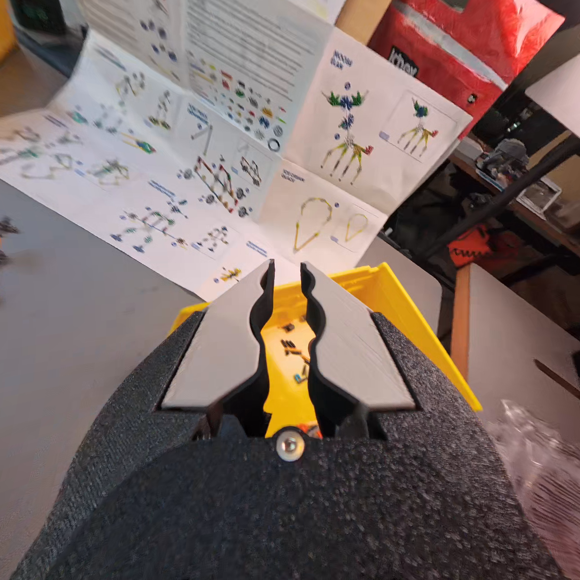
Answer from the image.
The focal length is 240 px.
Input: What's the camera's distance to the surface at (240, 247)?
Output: The depth is 0.398 meters.
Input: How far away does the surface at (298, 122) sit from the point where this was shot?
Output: About 0.327 meters from the camera.
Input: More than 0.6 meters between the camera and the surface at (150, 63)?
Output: No
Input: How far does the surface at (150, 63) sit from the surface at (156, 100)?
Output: Around 0.044 meters, point to point.
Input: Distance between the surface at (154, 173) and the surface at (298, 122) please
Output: My estimate is 0.252 meters.
